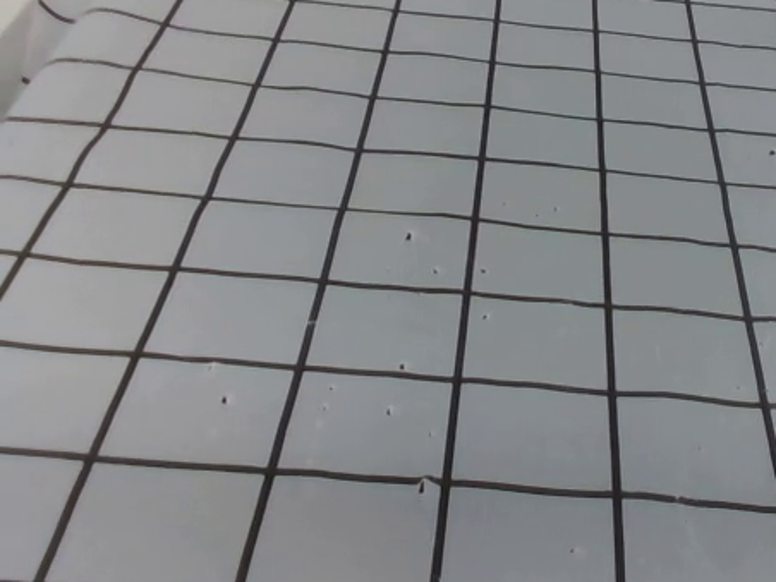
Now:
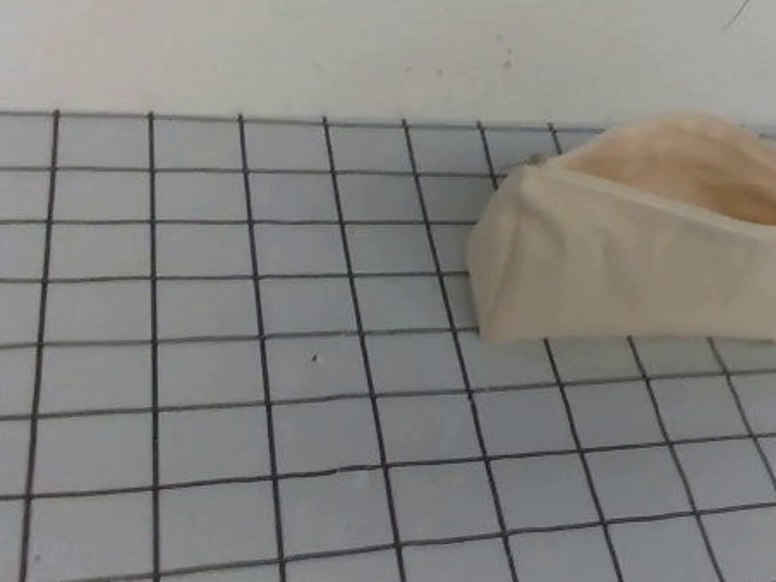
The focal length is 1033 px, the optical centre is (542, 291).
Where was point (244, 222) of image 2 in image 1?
[688, 40]
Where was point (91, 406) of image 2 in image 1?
[538, 159]
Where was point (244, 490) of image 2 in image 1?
[701, 250]
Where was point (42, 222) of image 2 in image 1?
[490, 20]
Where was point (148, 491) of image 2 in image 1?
[598, 236]
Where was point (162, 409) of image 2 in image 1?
[609, 171]
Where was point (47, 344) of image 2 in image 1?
[494, 107]
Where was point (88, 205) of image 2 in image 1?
[534, 13]
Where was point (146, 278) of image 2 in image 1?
[591, 71]
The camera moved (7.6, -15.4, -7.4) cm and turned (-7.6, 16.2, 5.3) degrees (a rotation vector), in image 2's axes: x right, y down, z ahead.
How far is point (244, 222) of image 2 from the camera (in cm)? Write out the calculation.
In image 1: (688, 40)
Lens distortion: small
With the camera's turn undone = (688, 40) rotated by (7.6, -16.2, -5.3) degrees = (362, -112)
Disparity in y = -112 - 222 = -334 px
Pixels from centre = -112 - 291 = -403 px
Depth = (focal length * move down - pixels from centre * move ahead) / disparity = (1033 * (-15.4) - (-403) * (-7.4)) / (-334) = (-15908.2 - 2982.2) / (-334) = -18890.4 / (-334) = 56.6 cm
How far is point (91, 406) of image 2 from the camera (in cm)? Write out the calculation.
In image 1: (538, 159)
Lens distortion: small
With the camera's turn undone = (538, 159) rotated by (7.6, -16.2, -5.3) degrees = (213, 22)
Disparity in y = 22 - 406 = -384 px
Pixels from centre = 22 - 291 = -269 px
Depth = (focal length * move down - pixels from centre * move ahead) / disparity = (1033 * (-15.4) - (-269) * (-7.4)) / (-384) = (-15908.2 - 1990.6) / (-384) = -17898.8 / (-384) = 46.6 cm
